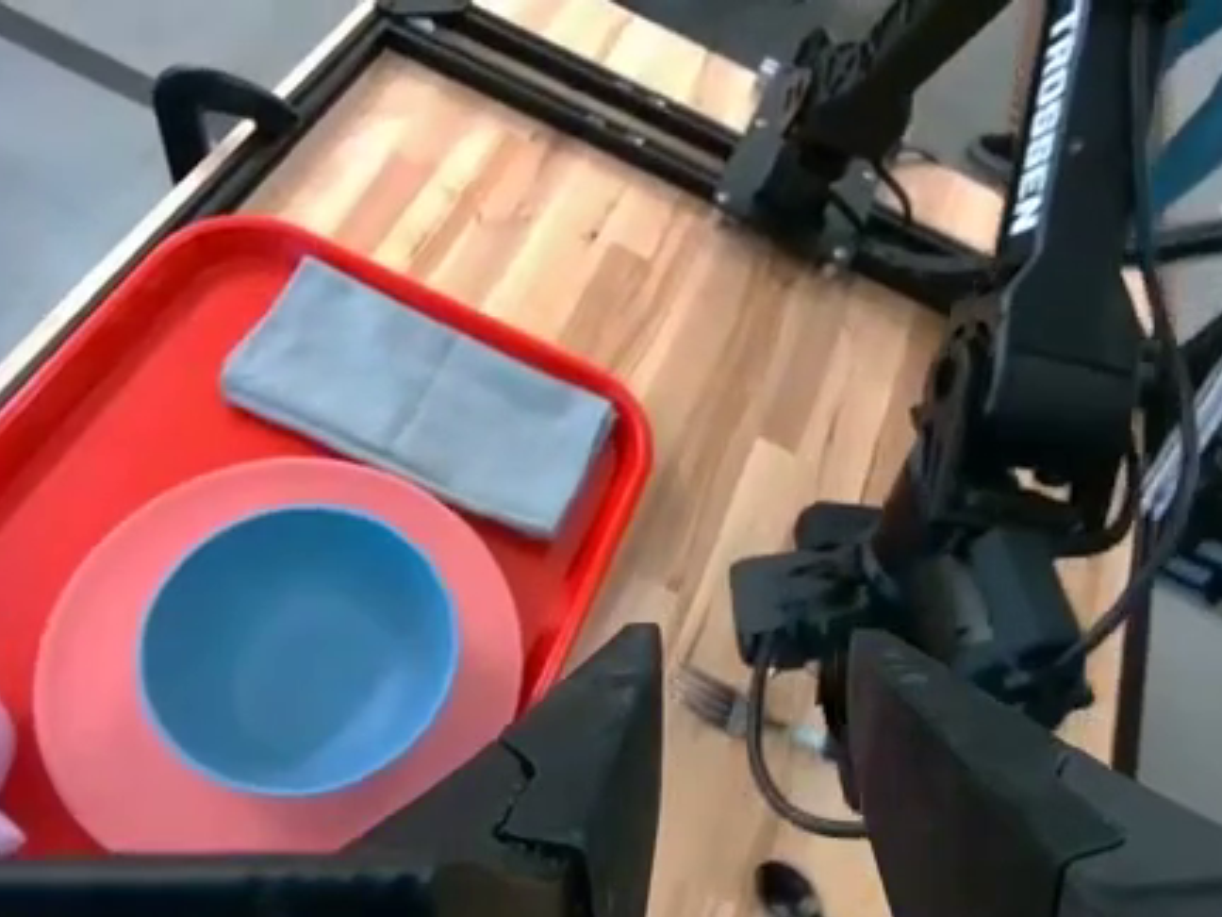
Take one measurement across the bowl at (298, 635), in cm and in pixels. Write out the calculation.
True span ~ 14.8 cm
Edge pixels: (140, 652), (456, 652)
Span in pixels = 456 - 140 = 316 px
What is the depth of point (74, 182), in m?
1.589
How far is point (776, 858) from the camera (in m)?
0.551
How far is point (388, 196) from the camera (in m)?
0.697
